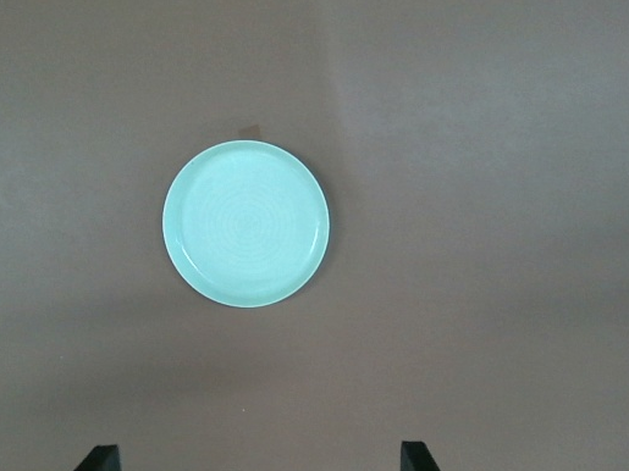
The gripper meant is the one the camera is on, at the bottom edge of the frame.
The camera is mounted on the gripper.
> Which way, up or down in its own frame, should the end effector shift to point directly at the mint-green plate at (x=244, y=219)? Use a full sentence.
For pointing at the mint-green plate at (x=244, y=219), the required vertical shift in the gripper's own frame is up.
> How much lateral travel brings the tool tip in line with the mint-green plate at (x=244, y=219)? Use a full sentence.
The arm's lateral step to align the jaws with the mint-green plate at (x=244, y=219) is 4.6 centimeters left.
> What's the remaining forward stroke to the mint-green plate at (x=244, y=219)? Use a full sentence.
In the gripper's forward direction, the gap from the tips to the mint-green plate at (x=244, y=219) measures 38.6 centimeters.
